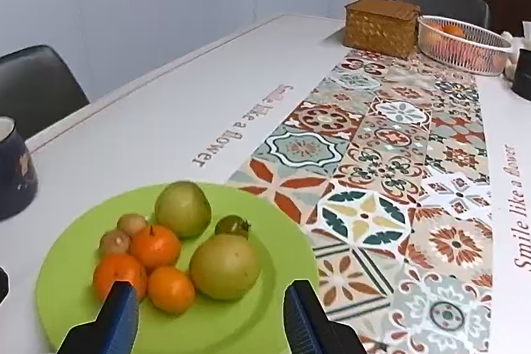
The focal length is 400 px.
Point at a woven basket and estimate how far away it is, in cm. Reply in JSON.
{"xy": [378, 24], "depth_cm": 77.1}
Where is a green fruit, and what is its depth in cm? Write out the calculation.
Pixel: (224, 270)
Opposite edges: (200, 291), (249, 242)
Size in the image = √((249 − 200)² + (291 − 242)²) = 69 px
Actual size ≈ 5.0 cm
Depth = focal length × actual size / size in the image = 400 × 5.0 / 69 = 29.0 cm
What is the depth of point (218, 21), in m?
1.707
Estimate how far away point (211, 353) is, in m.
0.251
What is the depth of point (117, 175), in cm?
44.6
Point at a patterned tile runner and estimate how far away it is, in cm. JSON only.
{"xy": [378, 163], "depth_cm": 44.6}
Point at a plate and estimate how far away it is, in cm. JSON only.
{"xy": [203, 352], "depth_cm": 25.2}
